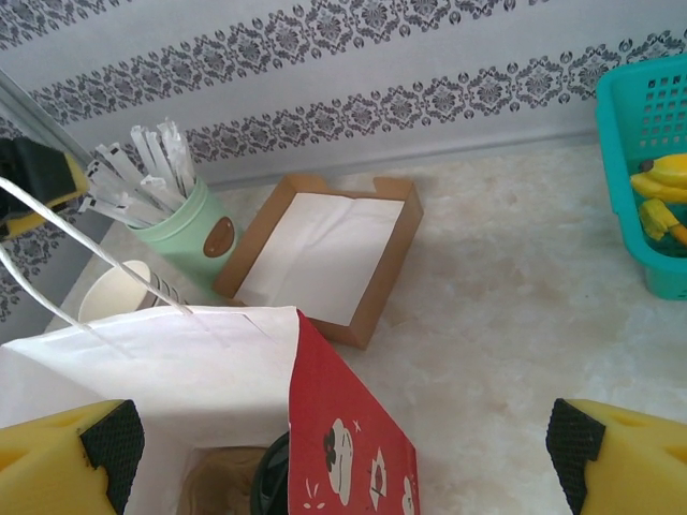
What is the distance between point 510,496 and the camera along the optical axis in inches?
13.63

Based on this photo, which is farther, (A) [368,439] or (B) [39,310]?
(B) [39,310]

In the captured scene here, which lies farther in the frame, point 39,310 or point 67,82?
point 39,310

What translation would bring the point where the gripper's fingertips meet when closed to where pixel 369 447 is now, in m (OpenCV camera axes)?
(0.016, 0.081, 0.170)

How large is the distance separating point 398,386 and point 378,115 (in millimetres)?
386

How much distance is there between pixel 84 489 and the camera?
7.6 centimetres

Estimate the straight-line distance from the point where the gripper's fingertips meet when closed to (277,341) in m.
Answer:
0.151

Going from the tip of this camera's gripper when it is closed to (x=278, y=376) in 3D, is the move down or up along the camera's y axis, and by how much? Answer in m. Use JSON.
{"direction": "down", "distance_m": 0.041}

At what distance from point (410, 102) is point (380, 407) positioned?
43.7 cm

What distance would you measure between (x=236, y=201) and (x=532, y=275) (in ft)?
1.601

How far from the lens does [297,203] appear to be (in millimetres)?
632

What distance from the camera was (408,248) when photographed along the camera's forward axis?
533 millimetres

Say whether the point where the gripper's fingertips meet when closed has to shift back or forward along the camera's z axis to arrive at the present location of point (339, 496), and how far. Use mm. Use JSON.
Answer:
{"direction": "forward", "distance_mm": 110}

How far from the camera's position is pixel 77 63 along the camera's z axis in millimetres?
642

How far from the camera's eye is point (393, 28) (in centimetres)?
50.9

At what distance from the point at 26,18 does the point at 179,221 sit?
412 mm

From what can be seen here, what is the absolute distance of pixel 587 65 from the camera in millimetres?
497

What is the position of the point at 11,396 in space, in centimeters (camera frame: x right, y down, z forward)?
(-21.0, 8.5, 26.4)

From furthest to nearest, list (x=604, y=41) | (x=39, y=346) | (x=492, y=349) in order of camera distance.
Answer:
(x=604, y=41), (x=492, y=349), (x=39, y=346)

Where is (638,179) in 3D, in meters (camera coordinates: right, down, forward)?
(0.286, -0.080, 0.406)

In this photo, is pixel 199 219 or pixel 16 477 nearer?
pixel 16 477

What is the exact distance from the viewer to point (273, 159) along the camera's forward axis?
727 millimetres

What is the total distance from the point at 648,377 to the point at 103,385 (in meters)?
0.444

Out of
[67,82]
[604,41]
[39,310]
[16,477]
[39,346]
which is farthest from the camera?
[39,310]

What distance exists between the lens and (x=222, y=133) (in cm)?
70.3

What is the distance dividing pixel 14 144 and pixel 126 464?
1.177 ft

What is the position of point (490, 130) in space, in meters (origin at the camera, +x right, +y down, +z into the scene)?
(0.207, -0.186, 0.595)
